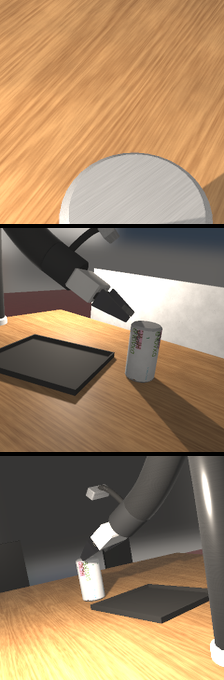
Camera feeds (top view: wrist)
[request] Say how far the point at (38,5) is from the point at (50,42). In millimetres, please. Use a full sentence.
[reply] Measured point to point, the point at (38,5) and the point at (50,42) are 67mm apart.
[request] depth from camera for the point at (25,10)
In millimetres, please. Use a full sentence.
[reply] The z-distance from the camera to the point at (25,10) is 479mm.
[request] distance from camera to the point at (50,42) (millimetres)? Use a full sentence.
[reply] The depth at the point at (50,42) is 444mm.
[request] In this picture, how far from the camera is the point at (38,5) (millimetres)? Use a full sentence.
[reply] The picture puts the point at (38,5) at a depth of 487mm.
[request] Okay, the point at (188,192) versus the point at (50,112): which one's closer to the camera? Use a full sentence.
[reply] Looking at the point at (188,192) and the point at (50,112), the camera sits closer to the point at (188,192).
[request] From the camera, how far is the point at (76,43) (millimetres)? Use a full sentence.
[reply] In this image, the depth of the point at (76,43) is roughly 445mm.
